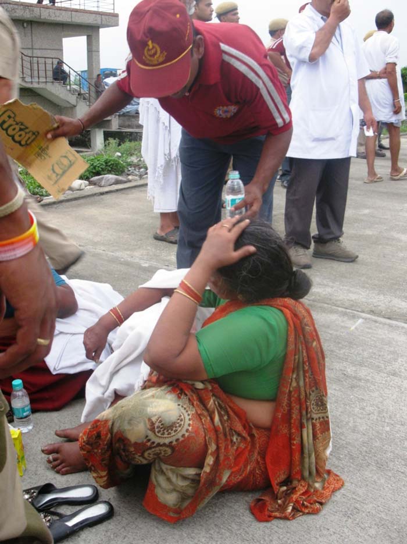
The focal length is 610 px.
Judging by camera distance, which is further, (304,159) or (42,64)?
(42,64)

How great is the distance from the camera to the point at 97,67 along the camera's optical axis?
22719mm

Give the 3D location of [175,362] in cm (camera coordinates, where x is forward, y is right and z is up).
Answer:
(187, -9, -28)

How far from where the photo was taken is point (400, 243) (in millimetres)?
5133

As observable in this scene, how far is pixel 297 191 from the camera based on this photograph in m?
4.55

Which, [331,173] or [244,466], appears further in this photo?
[331,173]

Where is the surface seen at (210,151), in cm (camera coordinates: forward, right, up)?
(338, 4, 67)

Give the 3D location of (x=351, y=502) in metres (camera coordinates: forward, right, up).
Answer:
(2.07, 0.50, -0.79)

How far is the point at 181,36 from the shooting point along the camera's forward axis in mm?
2467

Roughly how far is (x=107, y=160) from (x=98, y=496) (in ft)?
21.6

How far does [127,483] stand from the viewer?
7.11ft

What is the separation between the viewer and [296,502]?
2012 mm

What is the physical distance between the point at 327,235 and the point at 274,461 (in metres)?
2.89

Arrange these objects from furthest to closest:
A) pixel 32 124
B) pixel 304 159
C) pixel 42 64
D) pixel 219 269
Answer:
1. pixel 42 64
2. pixel 304 159
3. pixel 32 124
4. pixel 219 269

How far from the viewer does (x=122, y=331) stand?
238 centimetres

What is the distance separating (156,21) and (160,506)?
1833 millimetres

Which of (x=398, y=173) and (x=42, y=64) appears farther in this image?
(x=42, y=64)

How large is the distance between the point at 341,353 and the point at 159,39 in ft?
5.82

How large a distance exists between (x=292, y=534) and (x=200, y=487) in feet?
1.06

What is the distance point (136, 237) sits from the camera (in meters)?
5.33

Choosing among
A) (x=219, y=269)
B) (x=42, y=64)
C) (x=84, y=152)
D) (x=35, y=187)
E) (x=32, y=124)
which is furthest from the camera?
(x=42, y=64)

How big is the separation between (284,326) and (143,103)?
382 centimetres

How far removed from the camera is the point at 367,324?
11.6 ft
